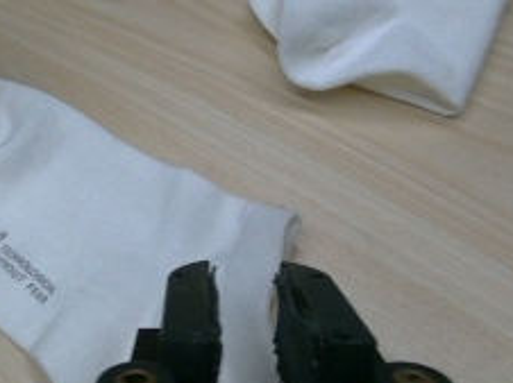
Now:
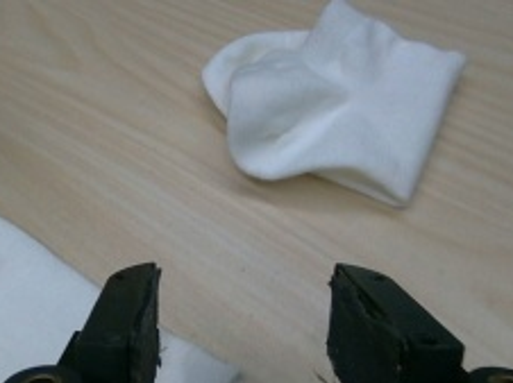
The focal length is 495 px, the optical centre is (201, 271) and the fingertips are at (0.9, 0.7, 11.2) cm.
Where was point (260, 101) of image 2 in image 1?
[313, 10]
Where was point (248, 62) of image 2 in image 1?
out of view
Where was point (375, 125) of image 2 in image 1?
[427, 37]
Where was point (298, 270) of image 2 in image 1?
[349, 175]
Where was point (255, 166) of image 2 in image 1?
[305, 77]
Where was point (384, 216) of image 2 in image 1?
[436, 125]
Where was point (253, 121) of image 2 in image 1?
[304, 30]
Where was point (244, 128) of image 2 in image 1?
[295, 37]
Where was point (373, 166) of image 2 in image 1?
[427, 71]
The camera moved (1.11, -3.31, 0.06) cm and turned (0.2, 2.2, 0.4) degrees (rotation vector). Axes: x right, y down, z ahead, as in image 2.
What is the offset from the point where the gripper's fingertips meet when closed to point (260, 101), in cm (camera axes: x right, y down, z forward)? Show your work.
Same point in image 1: (313, 10)
Lens distortion: small
Corrected for the turn = (313, 10) rotated by (-0.2, -2.2, -0.4) degrees = (291, 14)
Disparity in y = 14 − 101 = -87 px
Pixels from centre = 14 − 271 = -257 px
Depth = (focal length × move down − pixels from centre × move ahead) ÷ disparity = (495 × (-3.31) − (-257) × 0.06) ÷ (-87) = (-1638.45 − (-15.42)) ÷ (-87) = -1623.03 ÷ (-87) = 18.7 cm
Right of the camera = (x − centre x) × depth ÷ focal length = (260 − 201) × 18.7 ÷ 495 = 2.2 cm
Down from the camera = (y − centre y) × depth ÷ focal length = (101 − 271) × 18.7 ÷ 495 = -6.4 cm
From the fingertips = (right, down, depth) − fingertips = (2.2, -6.4, 18.7) − (0.9, 0.7, 11.2) = (1.3, -7.1, 7.5) cm
Is that point where the fingertips would close? no
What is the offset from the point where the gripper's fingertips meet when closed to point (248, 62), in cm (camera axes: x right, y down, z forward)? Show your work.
Same point in image 1: out of view, so can't triangulate
Estimated depth ≈ 21.3 cm
Right of the camera = (x − centre x) × depth ÷ focal length = (248 − 201) × 21.3 ÷ 495 = 2.0 cm
Down from the camera = (y − centre y) × depth ÷ focal length = (62 − 271) × 21.3 ÷ 495 = -9.0 cm
From the fingertips = (right, down, depth) − fingertips = (2.0, -9.0, 21.3) − (0.9, 0.7, 11.2) = (1.1, -9.7, 10.1) cm
Is that point where the fingertips would close? no
